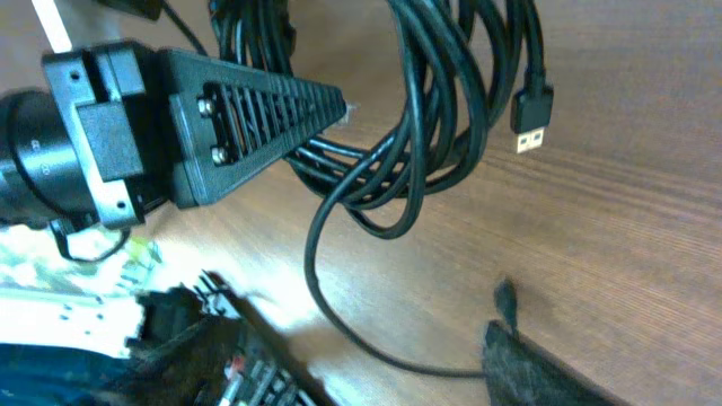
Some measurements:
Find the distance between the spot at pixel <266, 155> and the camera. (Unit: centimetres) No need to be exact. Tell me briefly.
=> The z-distance from the camera to the spot at pixel <266, 155> is 17 cm.
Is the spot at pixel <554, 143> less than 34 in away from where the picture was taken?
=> yes
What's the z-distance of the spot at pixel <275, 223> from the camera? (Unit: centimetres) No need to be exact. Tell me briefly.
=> The spot at pixel <275, 223> lies at roughly 62 cm from the camera.
